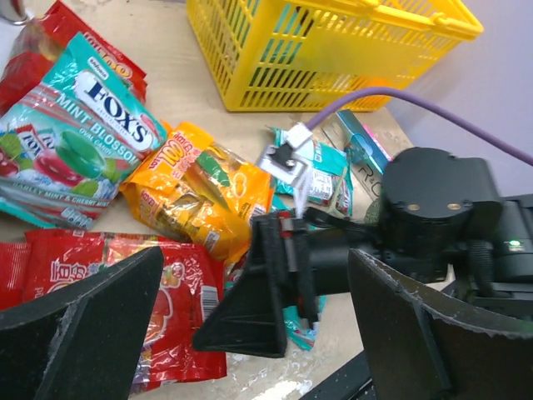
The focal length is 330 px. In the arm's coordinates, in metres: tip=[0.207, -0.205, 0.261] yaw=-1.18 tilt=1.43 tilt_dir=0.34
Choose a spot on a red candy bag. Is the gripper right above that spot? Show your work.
Red candy bag: pixel (65, 256)
Spot straight below the gripper: (170, 346)
Error right in the picture ≈ -0.112 m
Error up in the picture ≈ 0.059 m
Picture right, in the arm's axes = (cos(yaw), sin(yaw)) = (cos(-1.18), sin(-1.18)) = (0.381, -0.925)
Picture up, in the arm's axes = (-sin(yaw), cos(yaw)) = (0.925, 0.381)
Move = error right · picture right + error up · picture up = -0.112 · (0.381, -0.925) + 0.059 · (0.925, 0.381) = (0.012, 0.126) m
New position = tip + move = (0.207, -0.205) + (0.012, 0.126) = (0.219, -0.079) m
Distance to move = √(0.012² + 0.126²) = 0.127 m
Lined up (within 0.02 m)? 0.127 ≥ 0.02, so no
